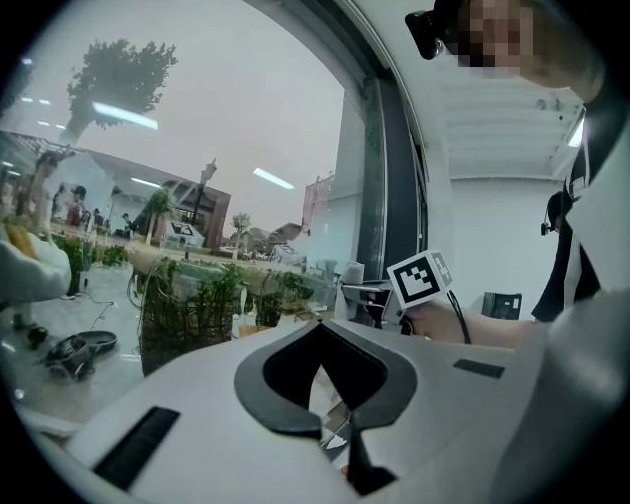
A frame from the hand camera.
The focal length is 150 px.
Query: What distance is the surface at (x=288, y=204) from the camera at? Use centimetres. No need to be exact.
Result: 49 centimetres
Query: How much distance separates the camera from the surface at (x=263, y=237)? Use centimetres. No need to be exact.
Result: 43 centimetres
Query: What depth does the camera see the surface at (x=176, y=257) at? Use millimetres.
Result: 272 millimetres
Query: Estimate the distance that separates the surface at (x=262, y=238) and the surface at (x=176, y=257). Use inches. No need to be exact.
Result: 9 inches
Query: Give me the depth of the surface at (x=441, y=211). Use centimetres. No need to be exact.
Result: 109 centimetres
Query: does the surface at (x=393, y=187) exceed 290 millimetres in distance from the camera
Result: yes
